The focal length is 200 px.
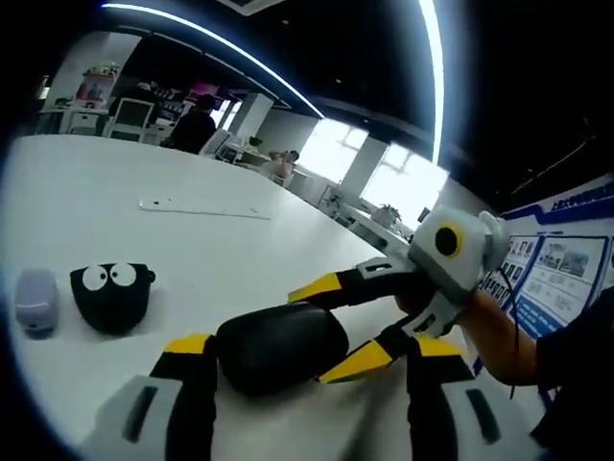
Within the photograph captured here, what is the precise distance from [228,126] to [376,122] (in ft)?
14.504

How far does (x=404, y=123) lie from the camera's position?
3.282 m

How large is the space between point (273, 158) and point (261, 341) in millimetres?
3580

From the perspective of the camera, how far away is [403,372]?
0.643ft

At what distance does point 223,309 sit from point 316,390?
0.358 ft

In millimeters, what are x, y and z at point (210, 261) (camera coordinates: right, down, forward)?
(-119, 22, 216)

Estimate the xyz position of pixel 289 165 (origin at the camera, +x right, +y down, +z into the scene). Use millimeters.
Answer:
(-389, -1343, 3343)

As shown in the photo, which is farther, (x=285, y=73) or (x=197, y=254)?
(x=285, y=73)

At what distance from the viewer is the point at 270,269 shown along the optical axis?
0.889ft

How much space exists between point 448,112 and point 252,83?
16.092 feet

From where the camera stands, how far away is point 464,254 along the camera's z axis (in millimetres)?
121

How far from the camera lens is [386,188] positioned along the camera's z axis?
445.0 centimetres

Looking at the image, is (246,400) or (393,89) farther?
(393,89)

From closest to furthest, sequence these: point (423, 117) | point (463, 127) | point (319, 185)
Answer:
point (463, 127) < point (423, 117) < point (319, 185)

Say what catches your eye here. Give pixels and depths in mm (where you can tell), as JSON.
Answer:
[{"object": "lilac case", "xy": [35, 300]}, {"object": "black pod", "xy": [280, 346], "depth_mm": 106}, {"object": "white table", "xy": [193, 241], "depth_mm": 229}, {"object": "thin flat strip", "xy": [203, 208], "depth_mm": 324}]

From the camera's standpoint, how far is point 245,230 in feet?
1.117

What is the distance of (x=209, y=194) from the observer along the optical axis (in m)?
0.401

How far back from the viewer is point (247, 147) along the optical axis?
370.8cm
